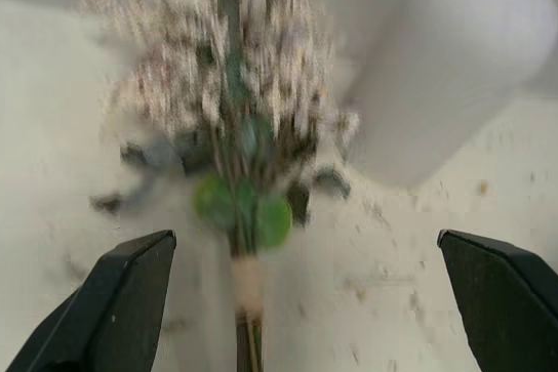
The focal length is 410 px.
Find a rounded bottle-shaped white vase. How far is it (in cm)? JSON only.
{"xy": [474, 30], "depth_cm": 17.7}
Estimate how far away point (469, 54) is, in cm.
18.2
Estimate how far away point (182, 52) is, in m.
0.180
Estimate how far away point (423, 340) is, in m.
0.211
